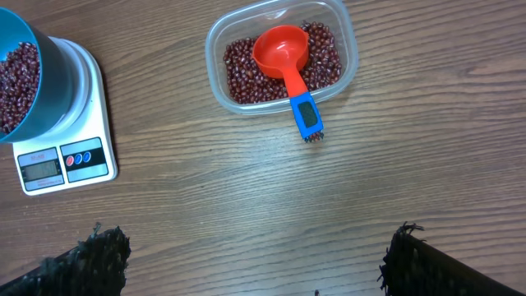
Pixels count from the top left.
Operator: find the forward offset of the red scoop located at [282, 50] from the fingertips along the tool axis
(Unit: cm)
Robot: 27.8 cm
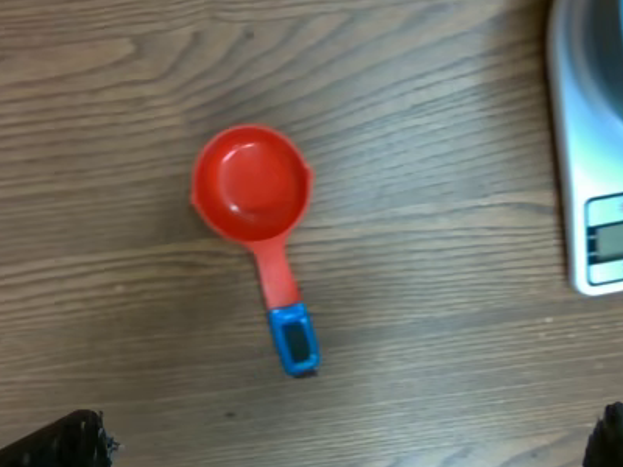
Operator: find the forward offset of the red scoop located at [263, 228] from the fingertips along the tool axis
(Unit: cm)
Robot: 20.3 cm
